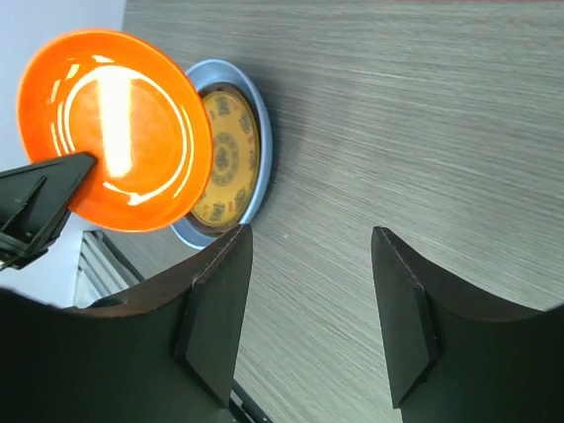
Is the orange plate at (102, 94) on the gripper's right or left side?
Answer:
left
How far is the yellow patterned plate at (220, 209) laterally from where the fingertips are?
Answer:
9.7 cm to the left
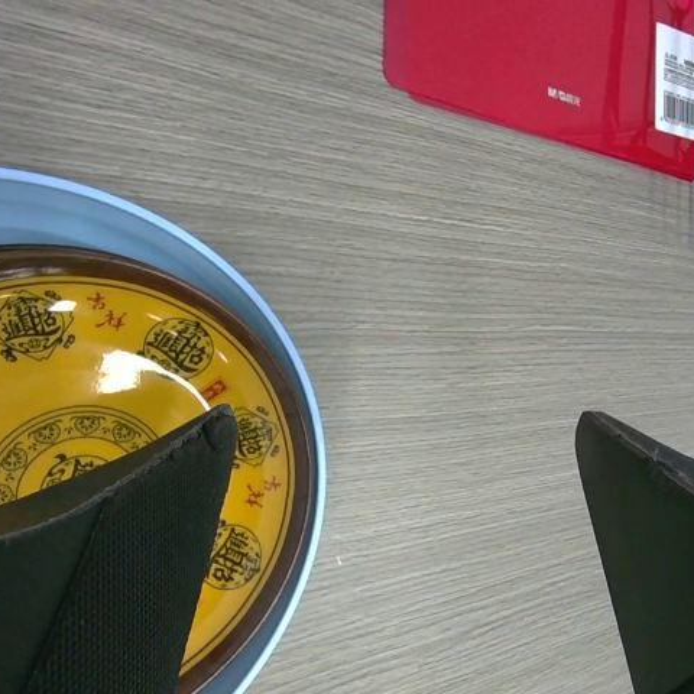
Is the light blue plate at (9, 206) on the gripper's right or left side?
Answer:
left
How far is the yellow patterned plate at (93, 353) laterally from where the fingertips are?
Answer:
10.2 cm to the left
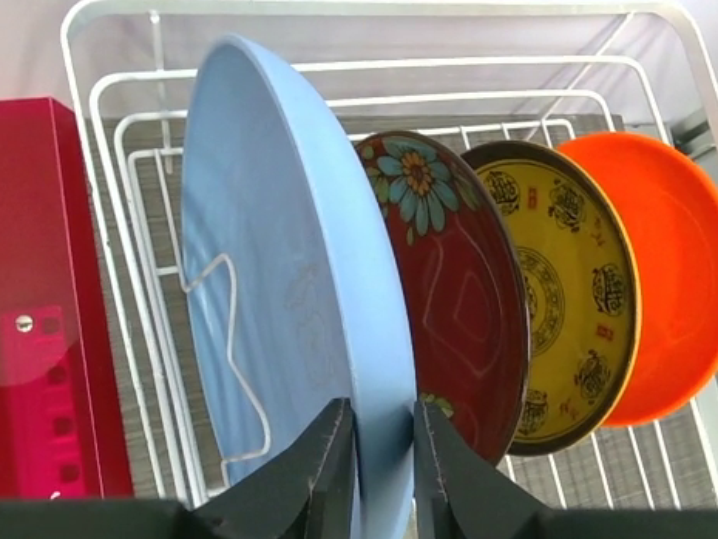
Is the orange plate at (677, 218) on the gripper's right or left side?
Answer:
right
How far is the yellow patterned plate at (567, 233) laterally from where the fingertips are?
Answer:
8.0 cm to the right
